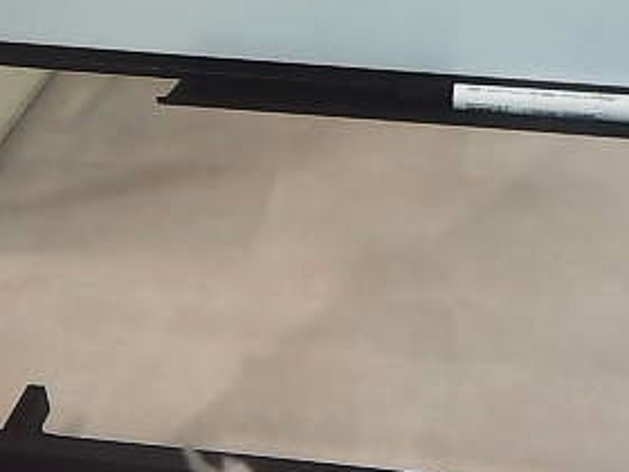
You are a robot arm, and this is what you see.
Tell me if the surface at (551, 239) is farther away than the surface at (178, 160).
no
Seen from the camera, which is farther off, the surface at (416, 174) or the surface at (37, 425)?
The surface at (416, 174) is the more distant one.
Tell me how far it is between the surface at (416, 174) and the surface at (37, 425).
Looks like 2.4 feet.
